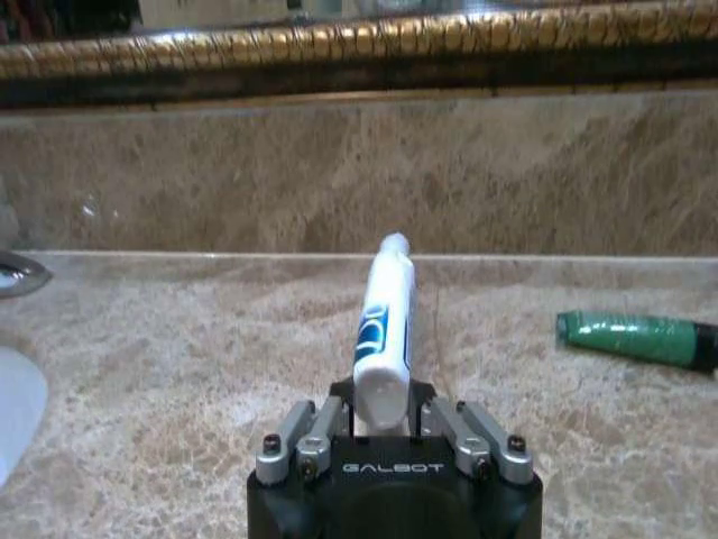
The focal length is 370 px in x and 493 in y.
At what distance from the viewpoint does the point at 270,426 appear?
241 millimetres

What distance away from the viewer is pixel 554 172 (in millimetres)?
357

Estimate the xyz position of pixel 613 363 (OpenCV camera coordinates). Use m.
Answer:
(0.186, 0.048, 0.269)

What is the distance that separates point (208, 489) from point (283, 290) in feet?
0.581

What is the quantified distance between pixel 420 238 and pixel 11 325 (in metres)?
0.407

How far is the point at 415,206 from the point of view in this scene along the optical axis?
38.5 cm

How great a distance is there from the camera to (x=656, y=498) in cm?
19.4

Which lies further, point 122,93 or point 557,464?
point 122,93

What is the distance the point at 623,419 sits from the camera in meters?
0.232

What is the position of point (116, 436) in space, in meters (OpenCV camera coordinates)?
(-0.164, 0.079, 0.241)

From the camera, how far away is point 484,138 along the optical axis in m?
0.355

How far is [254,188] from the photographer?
399 mm

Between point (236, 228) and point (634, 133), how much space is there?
0.410 meters

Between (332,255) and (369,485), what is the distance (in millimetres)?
304

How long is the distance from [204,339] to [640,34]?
415mm

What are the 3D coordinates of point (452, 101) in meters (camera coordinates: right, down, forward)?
(0.086, -0.126, 0.348)

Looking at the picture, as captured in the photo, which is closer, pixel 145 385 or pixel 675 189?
pixel 145 385

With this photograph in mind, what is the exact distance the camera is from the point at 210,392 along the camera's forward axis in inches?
10.50

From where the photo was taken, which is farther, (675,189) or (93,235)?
(93,235)

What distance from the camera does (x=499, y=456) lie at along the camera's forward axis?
12.6cm

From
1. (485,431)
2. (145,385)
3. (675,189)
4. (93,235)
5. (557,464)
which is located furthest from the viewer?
(93,235)

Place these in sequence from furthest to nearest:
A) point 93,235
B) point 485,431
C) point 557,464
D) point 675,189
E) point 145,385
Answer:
point 93,235 → point 675,189 → point 145,385 → point 557,464 → point 485,431

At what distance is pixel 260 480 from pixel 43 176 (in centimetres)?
47.7
